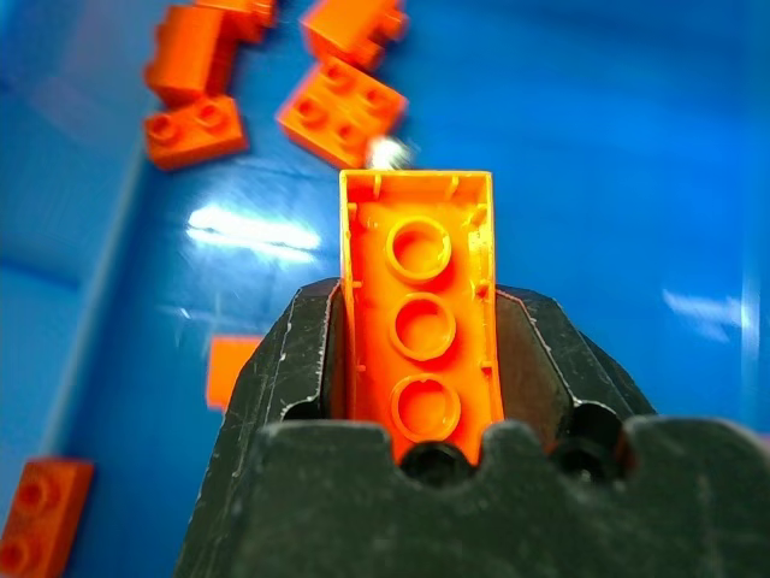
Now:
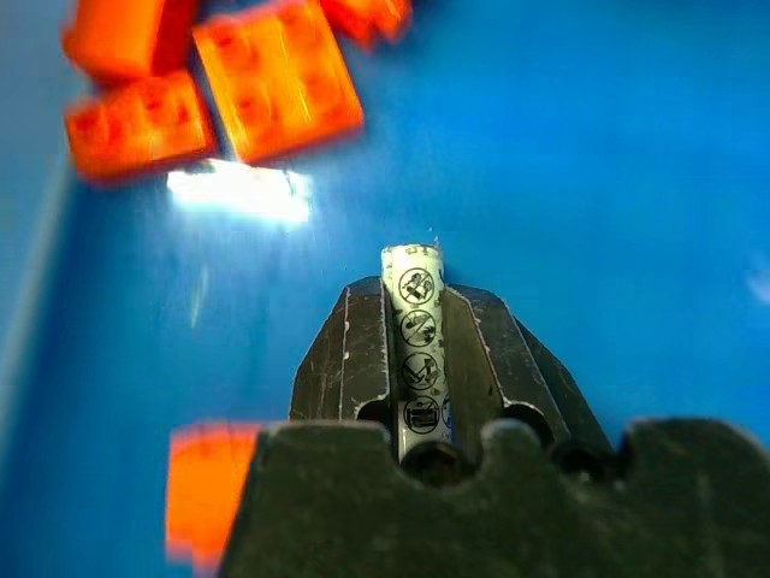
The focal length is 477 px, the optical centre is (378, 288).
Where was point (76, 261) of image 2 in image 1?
[144, 220]
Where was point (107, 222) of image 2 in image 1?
[167, 194]
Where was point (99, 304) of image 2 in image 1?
[158, 248]
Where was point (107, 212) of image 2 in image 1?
[167, 188]
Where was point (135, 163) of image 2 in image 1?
[190, 150]
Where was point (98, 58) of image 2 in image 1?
[167, 86]
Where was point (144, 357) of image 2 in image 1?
[189, 285]
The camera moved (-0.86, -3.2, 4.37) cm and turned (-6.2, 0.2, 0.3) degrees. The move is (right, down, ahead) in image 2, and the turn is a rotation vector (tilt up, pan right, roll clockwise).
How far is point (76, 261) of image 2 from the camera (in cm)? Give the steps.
Same point in image 1: (144, 220)
Lens distortion: small
With the camera's turn undone = (144, 220) rotated by (6.2, -0.2, -0.3) degrees = (136, 167)
Parallax in y = 167 - 261 = -94 px
Pixels from centre = 167 - 288 = -121 px
Depth = (focal length × move down - pixels from centre × move ahead) / parallax = (477 × (-3.2) - (-121) × 4.37) / (-94) = (-1526.4 - (-528.77)) / (-94) = -997.63 / (-94) = 10.6 cm
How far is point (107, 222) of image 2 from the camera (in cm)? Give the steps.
Same point in image 1: (167, 194)
Lens distortion: small
With the camera's turn undone = (167, 194) rotated by (6.2, -0.2, -0.3) degrees = (158, 140)
Parallax in y = 140 - 222 = -82 px
Pixels from centre = 140 - 288 = -148 px
Depth = (focal length × move down - pixels from centre × move ahead) / parallax = (477 × (-3.2) - (-148) × 4.37) / (-82) = (-1526.4 - (-646.76)) / (-82) = -879.64 / (-82) = 10.7 cm
